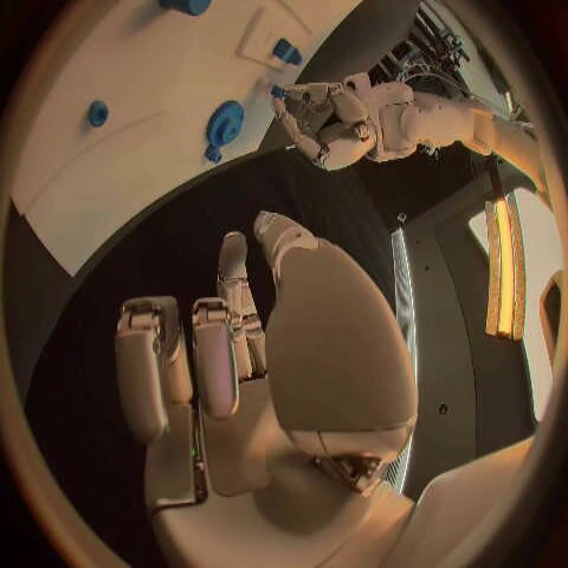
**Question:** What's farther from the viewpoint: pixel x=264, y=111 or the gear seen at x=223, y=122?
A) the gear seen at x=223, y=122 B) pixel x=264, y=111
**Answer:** B

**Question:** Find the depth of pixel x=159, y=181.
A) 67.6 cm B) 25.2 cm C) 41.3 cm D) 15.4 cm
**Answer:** D

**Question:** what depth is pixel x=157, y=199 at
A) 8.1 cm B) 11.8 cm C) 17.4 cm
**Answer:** C

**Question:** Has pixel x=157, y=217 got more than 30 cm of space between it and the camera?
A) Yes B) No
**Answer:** B

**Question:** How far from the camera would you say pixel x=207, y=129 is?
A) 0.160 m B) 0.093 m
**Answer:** A

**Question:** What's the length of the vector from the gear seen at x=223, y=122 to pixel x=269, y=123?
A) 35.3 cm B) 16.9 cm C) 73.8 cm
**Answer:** B

